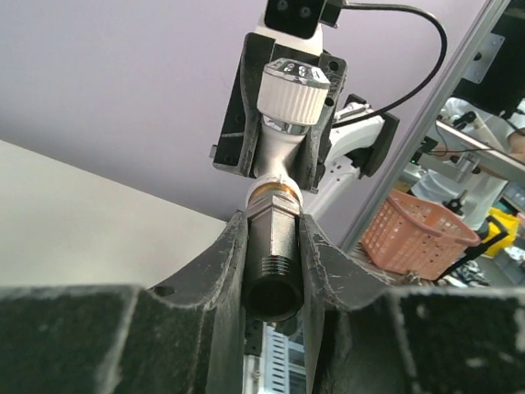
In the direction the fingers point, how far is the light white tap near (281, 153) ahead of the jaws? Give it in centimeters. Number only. 5.3
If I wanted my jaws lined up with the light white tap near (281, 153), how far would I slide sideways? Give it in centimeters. 0.4 to the right
